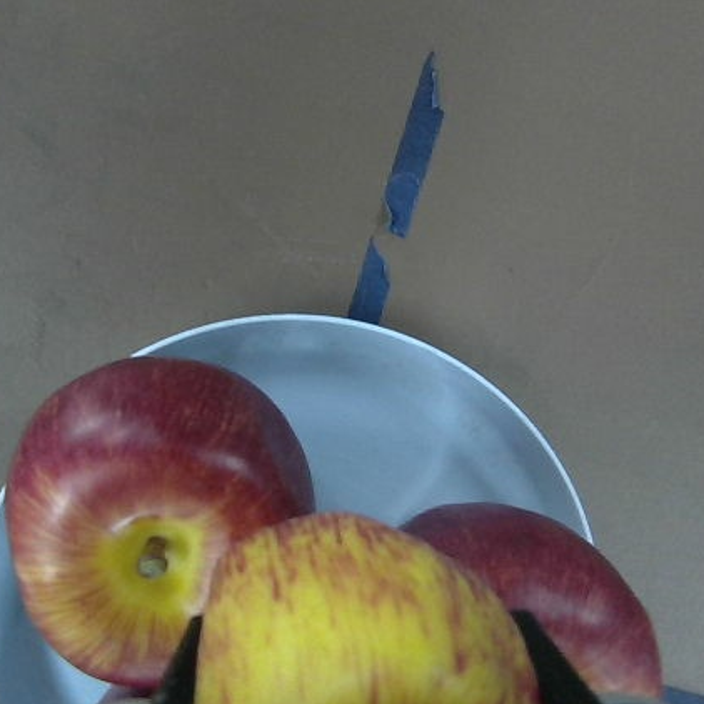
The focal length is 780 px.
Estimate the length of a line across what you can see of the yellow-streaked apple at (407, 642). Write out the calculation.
Physical span ≈ 5.0 cm
Edge pixels: (201, 642), (522, 642)
Apparent span = 522 - 201 = 321 px
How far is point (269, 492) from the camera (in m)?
0.169
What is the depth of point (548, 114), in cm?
22.6
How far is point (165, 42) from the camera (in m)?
0.221
